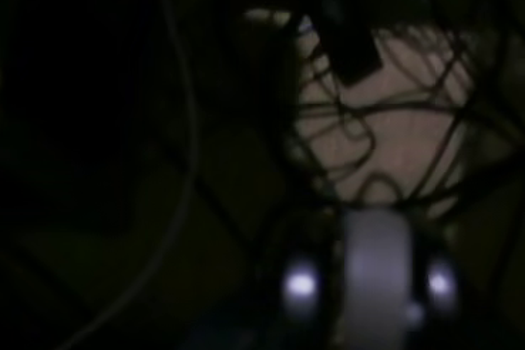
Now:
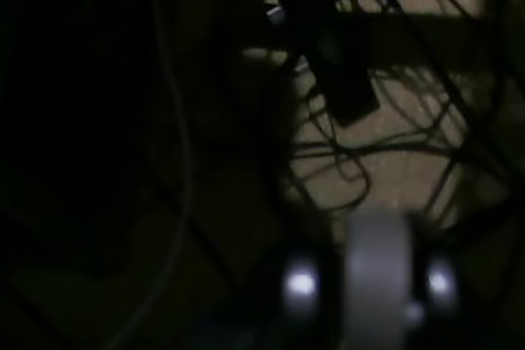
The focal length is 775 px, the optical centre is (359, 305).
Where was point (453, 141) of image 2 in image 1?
[457, 99]
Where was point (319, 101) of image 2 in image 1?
[323, 61]
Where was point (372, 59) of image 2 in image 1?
[375, 18]
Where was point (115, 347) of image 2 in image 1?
[124, 307]
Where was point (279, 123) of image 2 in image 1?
[283, 84]
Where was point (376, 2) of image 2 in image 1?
out of view
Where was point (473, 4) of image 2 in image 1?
out of view
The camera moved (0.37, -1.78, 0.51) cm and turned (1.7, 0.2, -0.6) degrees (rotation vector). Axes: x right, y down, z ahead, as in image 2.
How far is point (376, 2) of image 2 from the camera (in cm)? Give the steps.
In image 1: out of view, so can't triangulate
Depth ≈ 75.4 cm
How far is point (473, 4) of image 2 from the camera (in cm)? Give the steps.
In image 1: out of view, so can't triangulate
Depth ≈ 73.3 cm
